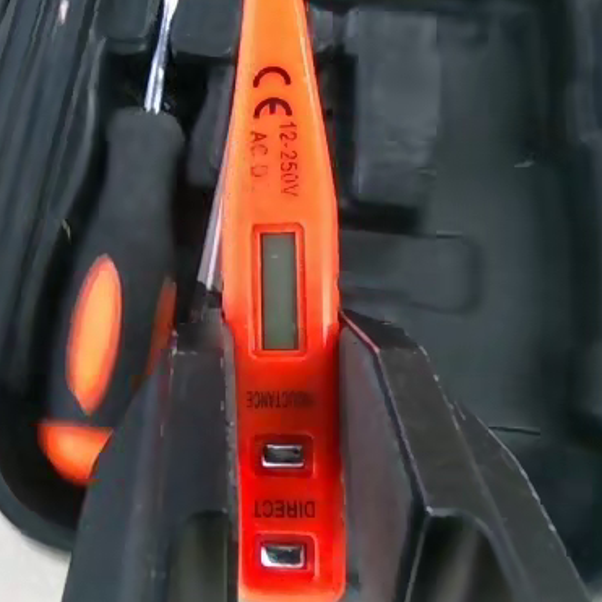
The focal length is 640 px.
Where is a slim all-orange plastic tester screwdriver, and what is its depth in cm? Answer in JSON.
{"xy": [273, 218], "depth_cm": 9.4}
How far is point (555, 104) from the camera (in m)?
0.15
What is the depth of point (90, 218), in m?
0.14
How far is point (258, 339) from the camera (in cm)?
9.2
